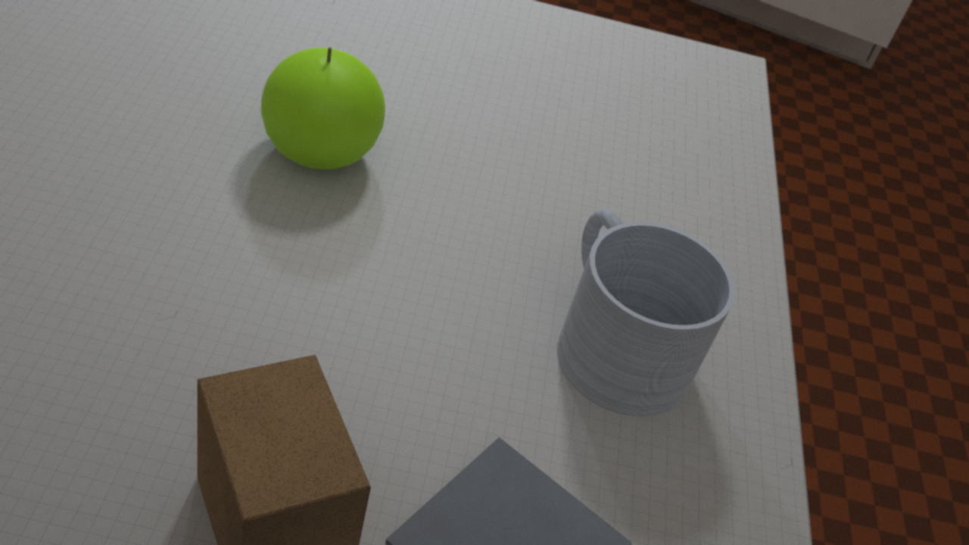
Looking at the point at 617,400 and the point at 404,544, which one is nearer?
the point at 404,544

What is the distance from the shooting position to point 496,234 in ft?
2.343

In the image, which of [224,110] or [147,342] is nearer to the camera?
[147,342]

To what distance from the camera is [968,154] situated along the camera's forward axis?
208.4cm

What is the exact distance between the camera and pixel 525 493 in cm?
56.5

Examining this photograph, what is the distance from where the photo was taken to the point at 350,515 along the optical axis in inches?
18.48

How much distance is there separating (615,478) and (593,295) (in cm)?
10.4

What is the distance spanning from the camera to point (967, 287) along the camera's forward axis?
1.781m

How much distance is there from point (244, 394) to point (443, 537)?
0.433ft

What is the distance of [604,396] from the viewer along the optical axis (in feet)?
2.024

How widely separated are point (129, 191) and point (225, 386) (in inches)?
9.69

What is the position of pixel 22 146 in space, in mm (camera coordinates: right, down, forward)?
(-302, -82, 686)

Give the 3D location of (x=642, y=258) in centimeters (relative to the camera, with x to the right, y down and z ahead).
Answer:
(9.7, -0.9, 64.6)

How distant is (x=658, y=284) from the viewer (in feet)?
2.158

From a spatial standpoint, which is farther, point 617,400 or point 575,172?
point 575,172

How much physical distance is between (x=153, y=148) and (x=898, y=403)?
4.008ft

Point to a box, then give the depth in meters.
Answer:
(278, 458), 0.460 meters

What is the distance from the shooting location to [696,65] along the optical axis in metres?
0.921
